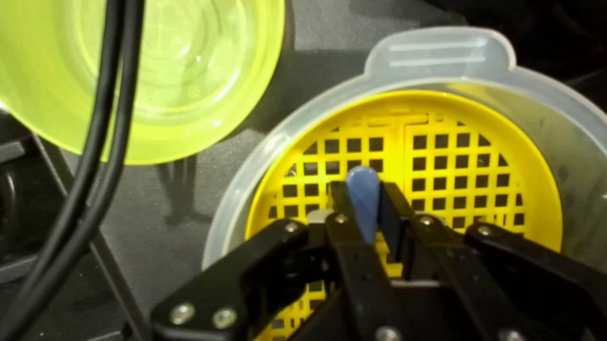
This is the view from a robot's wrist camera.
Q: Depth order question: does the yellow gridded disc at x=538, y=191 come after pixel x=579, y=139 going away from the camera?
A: Yes
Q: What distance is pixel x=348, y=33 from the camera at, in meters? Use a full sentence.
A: Pixel x=348, y=33 appears at a camera distance of 0.183 meters.
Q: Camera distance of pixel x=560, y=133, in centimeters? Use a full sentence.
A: In camera coordinates, pixel x=560, y=133 has a depth of 13.2 centimeters.
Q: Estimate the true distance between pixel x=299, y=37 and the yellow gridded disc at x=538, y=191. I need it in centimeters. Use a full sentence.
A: The yellow gridded disc at x=538, y=191 lies at a distance from pixel x=299, y=37 of about 14.0 centimeters.
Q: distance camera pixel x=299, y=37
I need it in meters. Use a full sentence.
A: Pixel x=299, y=37 sits 0.183 meters from the camera.
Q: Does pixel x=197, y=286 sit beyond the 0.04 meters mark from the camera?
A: Yes
